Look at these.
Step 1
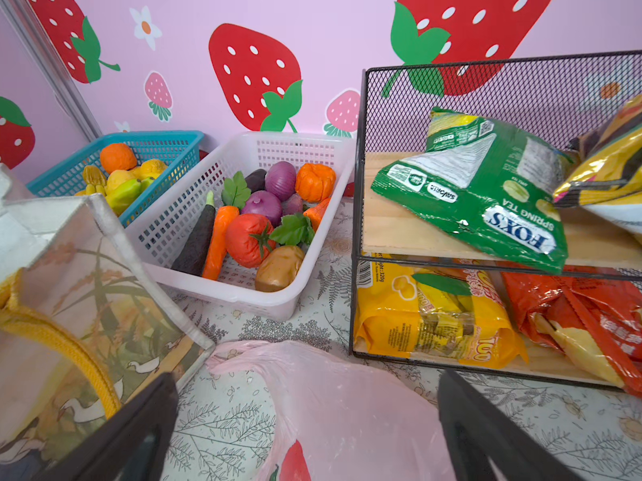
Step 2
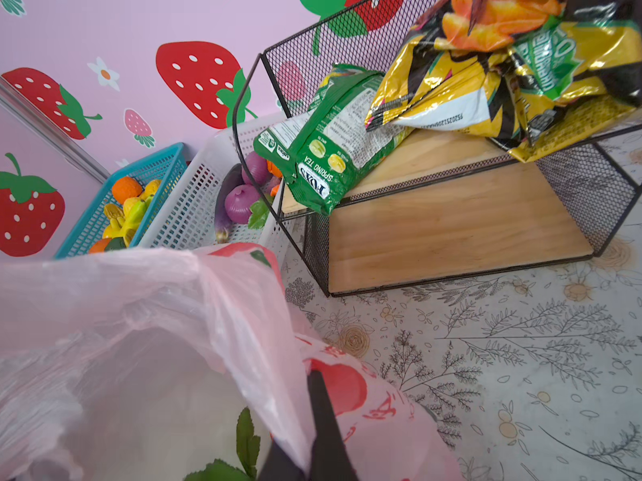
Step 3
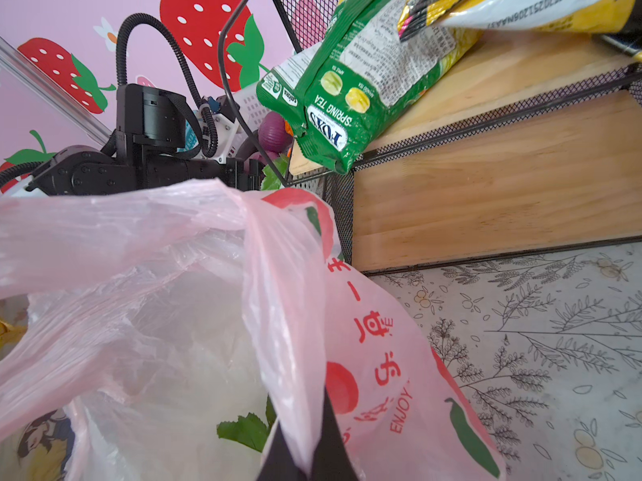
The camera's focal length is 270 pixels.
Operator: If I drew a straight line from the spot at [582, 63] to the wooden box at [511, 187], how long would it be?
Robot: About 6.4 inches
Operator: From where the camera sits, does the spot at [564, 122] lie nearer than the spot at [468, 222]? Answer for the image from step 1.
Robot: No
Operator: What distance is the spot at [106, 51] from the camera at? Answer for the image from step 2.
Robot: About 19.6 inches
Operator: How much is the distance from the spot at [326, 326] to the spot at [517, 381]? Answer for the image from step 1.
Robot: About 8.4 inches
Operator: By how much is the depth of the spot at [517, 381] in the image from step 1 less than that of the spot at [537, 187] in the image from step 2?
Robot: 1.8 inches
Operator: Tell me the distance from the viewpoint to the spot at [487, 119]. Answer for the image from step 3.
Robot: About 6.3 inches
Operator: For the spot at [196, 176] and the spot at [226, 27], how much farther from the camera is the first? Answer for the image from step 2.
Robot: About 4.3 inches
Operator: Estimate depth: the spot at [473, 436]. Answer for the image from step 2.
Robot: About 10.0 inches
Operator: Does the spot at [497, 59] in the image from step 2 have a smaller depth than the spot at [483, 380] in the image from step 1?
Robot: Yes
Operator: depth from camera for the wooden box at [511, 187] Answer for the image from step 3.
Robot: About 11.2 inches
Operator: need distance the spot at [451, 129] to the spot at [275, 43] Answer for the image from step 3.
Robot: About 16.0 inches
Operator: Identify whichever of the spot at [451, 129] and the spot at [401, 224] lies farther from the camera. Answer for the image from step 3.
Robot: The spot at [401, 224]
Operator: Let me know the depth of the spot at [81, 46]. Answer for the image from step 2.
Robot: About 19.5 inches
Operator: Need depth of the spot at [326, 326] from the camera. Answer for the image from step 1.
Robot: About 14.0 inches
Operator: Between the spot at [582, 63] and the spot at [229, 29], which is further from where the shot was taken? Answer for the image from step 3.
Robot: The spot at [229, 29]
